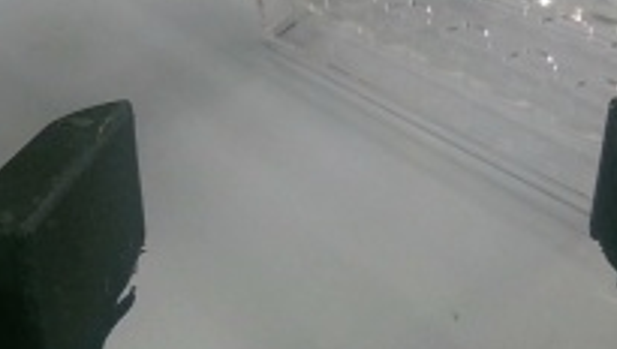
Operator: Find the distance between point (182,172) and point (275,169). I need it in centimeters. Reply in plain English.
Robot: Best guess: 3.4 centimeters.
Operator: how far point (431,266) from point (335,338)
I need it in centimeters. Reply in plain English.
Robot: ~3.7 centimeters
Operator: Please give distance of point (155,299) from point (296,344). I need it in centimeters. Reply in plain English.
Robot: About 4.7 centimeters.
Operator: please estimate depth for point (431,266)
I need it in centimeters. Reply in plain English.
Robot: Estimated at 19.9 centimeters.
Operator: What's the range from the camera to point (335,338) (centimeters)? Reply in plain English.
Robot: 18.8 centimeters from the camera.
